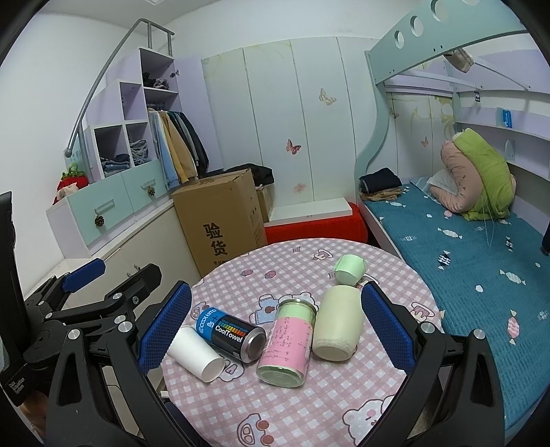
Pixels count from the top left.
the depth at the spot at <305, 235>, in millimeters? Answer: It's roughly 1556 mm from the lens.
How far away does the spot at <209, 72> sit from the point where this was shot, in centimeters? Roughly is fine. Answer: Close to 144 cm.
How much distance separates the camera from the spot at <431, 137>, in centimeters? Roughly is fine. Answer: The depth is 144 cm.
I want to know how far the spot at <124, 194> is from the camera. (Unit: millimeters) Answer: Around 922 mm.
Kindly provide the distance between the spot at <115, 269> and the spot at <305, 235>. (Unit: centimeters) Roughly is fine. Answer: About 125 cm.
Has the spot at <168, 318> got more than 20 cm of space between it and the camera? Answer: Nope
